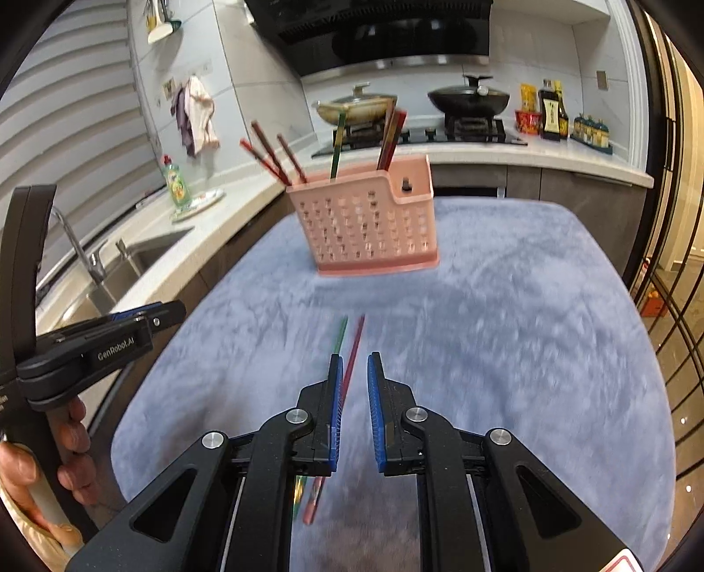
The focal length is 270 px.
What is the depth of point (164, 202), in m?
0.889
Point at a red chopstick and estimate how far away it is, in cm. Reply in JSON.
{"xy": [245, 144], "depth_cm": 27.8}
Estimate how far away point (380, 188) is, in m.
0.304
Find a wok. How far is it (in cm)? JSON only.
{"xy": [473, 100], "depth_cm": 66.4}
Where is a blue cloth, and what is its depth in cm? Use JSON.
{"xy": [524, 334], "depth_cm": 24.7}
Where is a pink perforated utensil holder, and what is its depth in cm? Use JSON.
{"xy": [365, 221], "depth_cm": 33.8}
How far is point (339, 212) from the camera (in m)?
0.334
